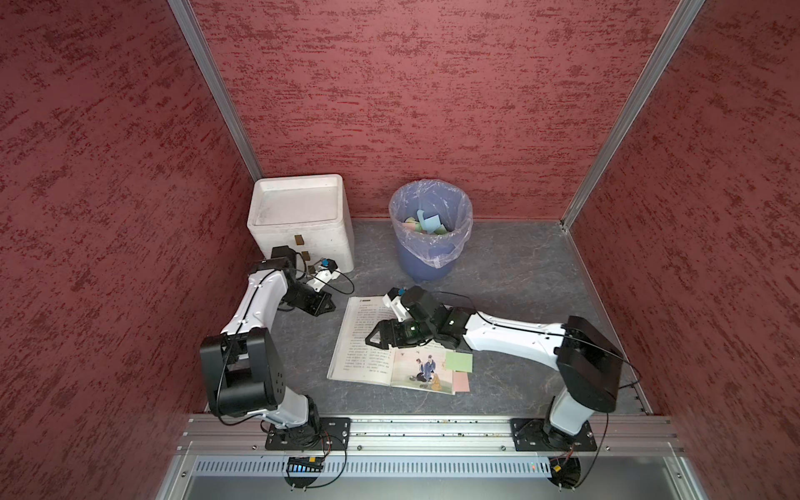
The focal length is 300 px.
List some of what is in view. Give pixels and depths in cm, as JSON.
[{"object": "clear plastic bin liner", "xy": [446, 203], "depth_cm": 99.2}, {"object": "aluminium front rail", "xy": [366, 433], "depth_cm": 76.8}]
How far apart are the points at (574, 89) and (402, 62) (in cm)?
50.1
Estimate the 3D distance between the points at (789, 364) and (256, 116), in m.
1.365
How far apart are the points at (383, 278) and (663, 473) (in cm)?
88.7
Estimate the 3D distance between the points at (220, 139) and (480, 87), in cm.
77.2
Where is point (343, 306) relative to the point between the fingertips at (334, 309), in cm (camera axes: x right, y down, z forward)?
-0.4, 1.7, 13.9
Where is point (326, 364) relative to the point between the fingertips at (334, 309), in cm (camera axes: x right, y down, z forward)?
-2.7, 16.1, 1.3
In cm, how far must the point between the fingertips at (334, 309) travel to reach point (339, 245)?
20.4
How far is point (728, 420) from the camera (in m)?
0.639
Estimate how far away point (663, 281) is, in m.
0.802
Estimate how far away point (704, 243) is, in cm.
69.0
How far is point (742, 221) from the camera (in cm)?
61.3
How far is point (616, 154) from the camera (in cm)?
99.0
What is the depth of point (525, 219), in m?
1.262
